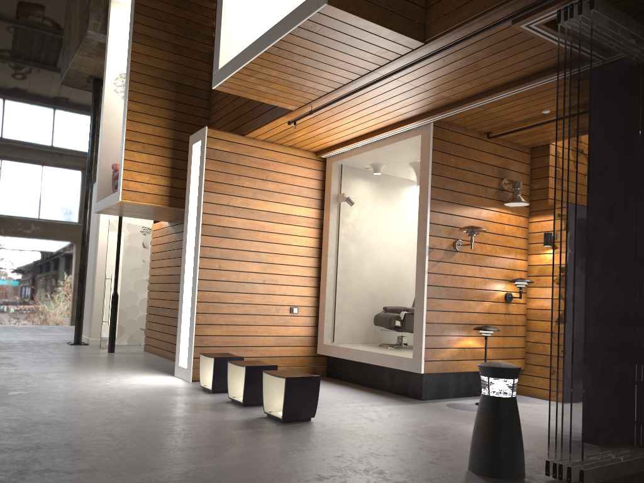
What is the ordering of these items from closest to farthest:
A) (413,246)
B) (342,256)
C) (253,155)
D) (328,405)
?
1. (328,405)
2. (253,155)
3. (342,256)
4. (413,246)

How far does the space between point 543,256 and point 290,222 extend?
3.19m

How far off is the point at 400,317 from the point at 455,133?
238 cm

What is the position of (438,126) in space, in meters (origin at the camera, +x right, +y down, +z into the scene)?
(1.28, -1.56, 6.11)

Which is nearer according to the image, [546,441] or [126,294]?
[546,441]

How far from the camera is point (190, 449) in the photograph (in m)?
3.73

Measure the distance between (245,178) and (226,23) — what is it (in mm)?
2046

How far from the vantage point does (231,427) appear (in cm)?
440

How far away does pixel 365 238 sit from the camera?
7.86m

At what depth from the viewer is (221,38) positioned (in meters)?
5.39

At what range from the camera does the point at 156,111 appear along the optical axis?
7.62 metres

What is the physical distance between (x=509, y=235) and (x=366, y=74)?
2.87m

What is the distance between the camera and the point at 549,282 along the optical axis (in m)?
6.62

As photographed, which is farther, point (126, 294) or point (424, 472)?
point (126, 294)

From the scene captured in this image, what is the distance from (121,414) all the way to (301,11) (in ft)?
11.5

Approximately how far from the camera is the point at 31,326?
47.9ft

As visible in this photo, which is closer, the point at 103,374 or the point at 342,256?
the point at 103,374

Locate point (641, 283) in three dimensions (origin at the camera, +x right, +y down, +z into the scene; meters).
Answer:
(2.10, 0.10, 3.67)

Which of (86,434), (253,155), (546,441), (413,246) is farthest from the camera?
(413,246)

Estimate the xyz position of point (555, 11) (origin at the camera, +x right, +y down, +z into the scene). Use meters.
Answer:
(1.52, -1.69, 3.64)

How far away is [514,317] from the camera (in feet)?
22.1

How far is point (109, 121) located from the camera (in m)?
8.68

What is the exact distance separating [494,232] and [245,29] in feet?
11.7
